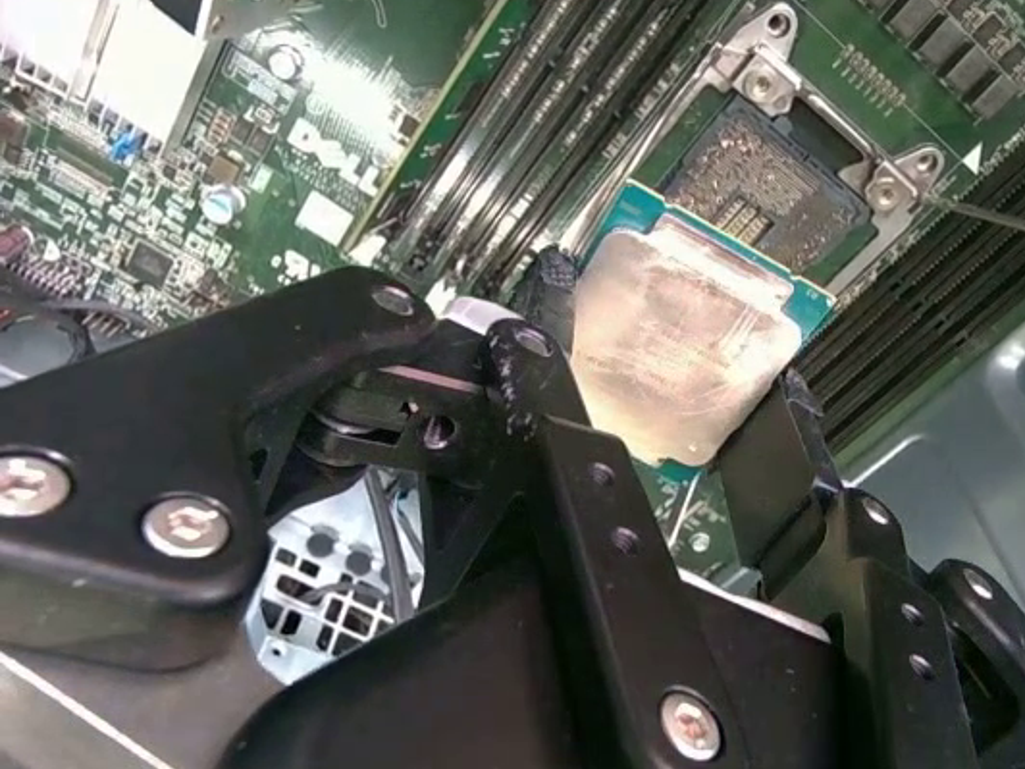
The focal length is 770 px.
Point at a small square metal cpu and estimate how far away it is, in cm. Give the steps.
Position in the image: (690, 320)
Opposite edges: (579, 285), (763, 394)
Span in the image = √((763 - 579)² + (394 - 285)²) = 214 px
Real span ≈ 4.1 cm
Depth = focal length × real span / span in the image = 770 × 4.1 / 214 = 14.8 cm
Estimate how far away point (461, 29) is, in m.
0.189
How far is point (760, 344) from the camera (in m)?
0.142
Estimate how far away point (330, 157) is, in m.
0.207
